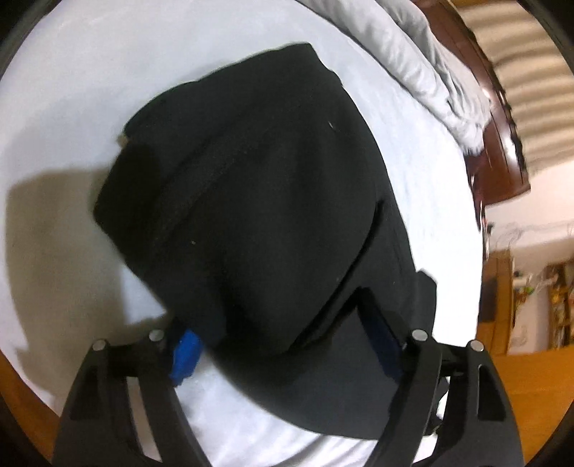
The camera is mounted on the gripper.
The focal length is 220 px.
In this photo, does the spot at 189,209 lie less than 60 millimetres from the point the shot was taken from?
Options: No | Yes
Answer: No
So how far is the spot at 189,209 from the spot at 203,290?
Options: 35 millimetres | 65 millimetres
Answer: 35 millimetres
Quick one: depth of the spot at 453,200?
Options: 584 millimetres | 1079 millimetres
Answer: 584 millimetres
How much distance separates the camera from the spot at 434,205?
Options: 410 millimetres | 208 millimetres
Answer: 410 millimetres
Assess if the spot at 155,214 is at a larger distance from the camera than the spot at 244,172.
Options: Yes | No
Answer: No
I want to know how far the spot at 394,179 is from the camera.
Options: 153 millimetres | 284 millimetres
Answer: 284 millimetres
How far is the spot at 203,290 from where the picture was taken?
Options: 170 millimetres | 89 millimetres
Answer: 89 millimetres
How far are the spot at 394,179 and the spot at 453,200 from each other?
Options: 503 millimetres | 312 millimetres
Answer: 503 millimetres
